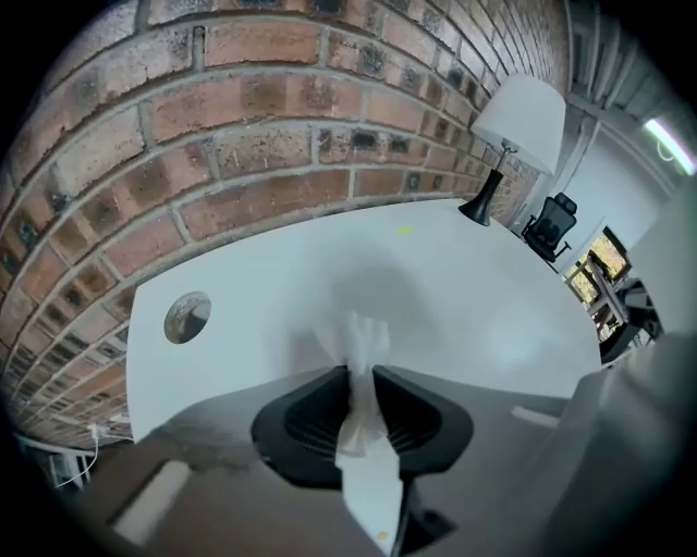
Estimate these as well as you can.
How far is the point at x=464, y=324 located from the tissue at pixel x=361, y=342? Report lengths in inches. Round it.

5 inches

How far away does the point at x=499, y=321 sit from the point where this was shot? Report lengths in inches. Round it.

6 inches

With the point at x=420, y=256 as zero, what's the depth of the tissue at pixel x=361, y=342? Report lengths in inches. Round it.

-3 inches

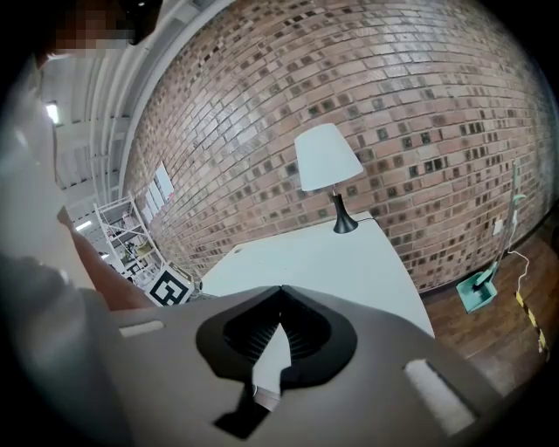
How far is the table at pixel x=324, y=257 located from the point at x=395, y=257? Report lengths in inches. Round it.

8 inches

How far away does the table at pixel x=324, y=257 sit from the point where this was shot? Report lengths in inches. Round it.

15 inches

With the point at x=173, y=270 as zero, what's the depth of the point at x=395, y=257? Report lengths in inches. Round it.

3 inches

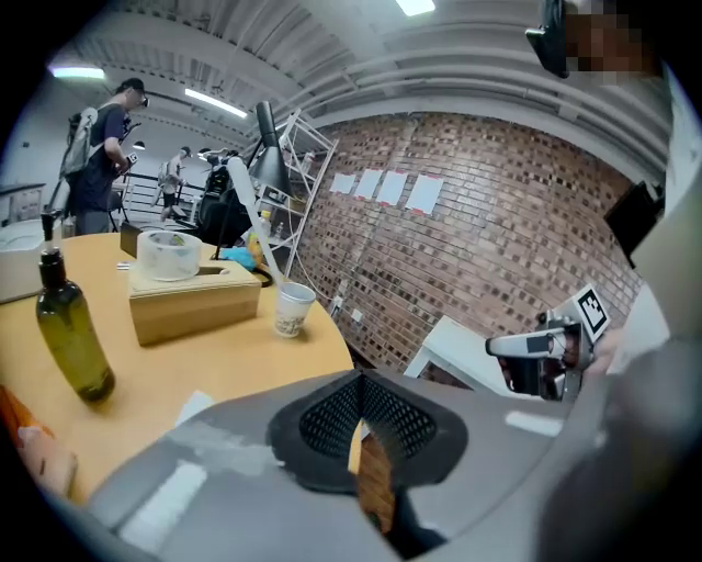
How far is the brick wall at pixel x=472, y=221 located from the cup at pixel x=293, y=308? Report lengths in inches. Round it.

47 inches

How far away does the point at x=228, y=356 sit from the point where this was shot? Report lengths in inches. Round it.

8 inches

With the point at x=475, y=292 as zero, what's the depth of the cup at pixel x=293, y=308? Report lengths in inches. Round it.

-25 inches

